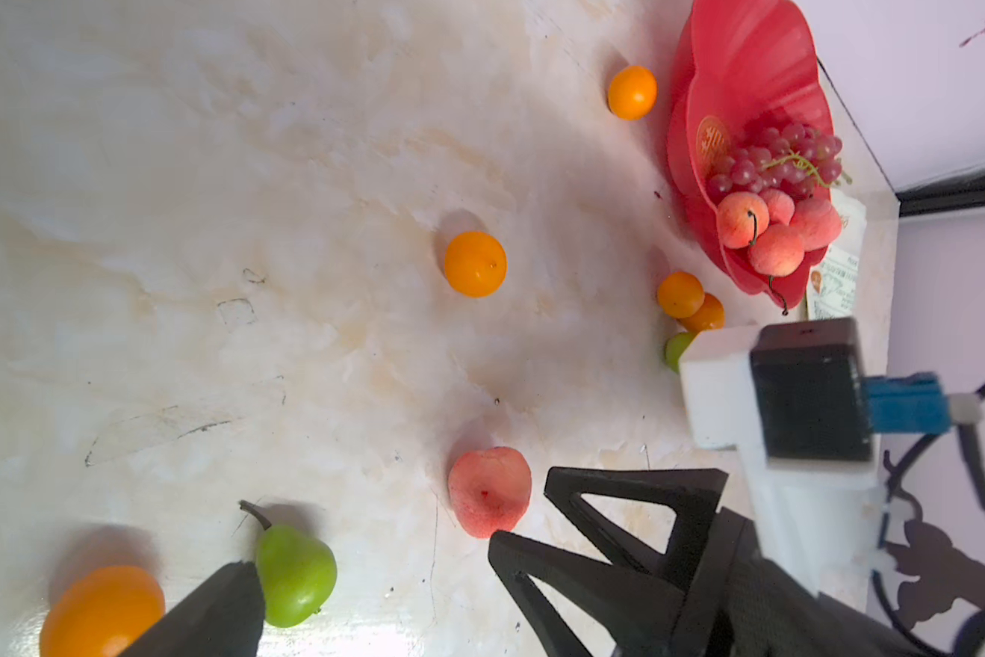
Input: If the arm adds an item to the left end of the row formed by the green fruit @ (293, 557) and the orange ball @ (109, 607), which one does it go next to, the orange ball @ (109, 607) or the green fruit @ (293, 557)?
Output: The orange ball.
Input: If a spotlight crossed the photo starting at the right edge, would it light the orange ball @ (109, 607) after or before lighting the centre?
Output: After.
Input: Suppose a fan blew on the green fruit @ (293, 557) from the side that faces away from the centre of the picture. Which way would it get pushed, right or left?
Output: Right.
